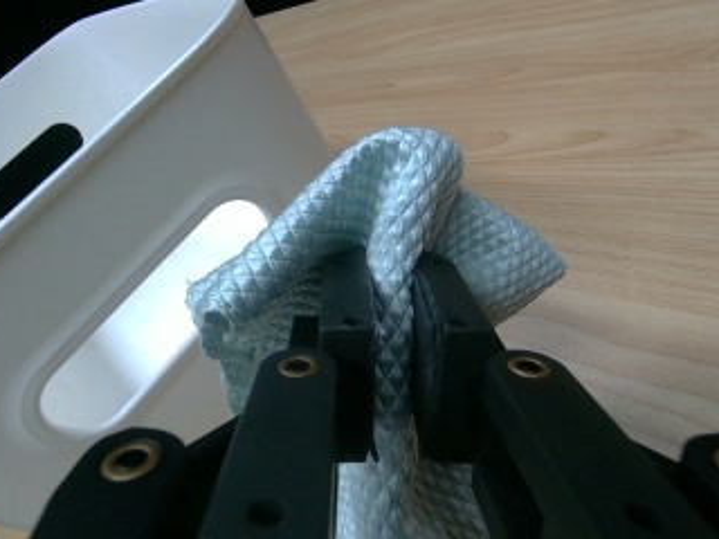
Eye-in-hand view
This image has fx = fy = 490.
1. distance from camera to the spot at (580, 153)?
24.7 cm
2. Estimate depth: the cloth at pixel (398, 212).
9.9 cm
3. Report the depth value at the spot at (317, 268).
10.0 cm
